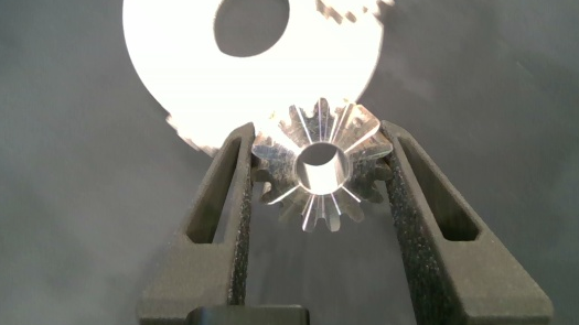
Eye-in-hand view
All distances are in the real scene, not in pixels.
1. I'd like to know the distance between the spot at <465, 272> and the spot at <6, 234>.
Approximately 25.5cm
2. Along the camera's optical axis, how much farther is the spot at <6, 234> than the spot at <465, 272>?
Approximately 14.6cm
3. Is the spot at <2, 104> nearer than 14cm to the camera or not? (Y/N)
N
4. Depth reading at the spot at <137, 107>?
Approximately 21.0cm
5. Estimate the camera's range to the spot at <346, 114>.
Approximately 10.5cm
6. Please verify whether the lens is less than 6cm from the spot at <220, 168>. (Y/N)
N
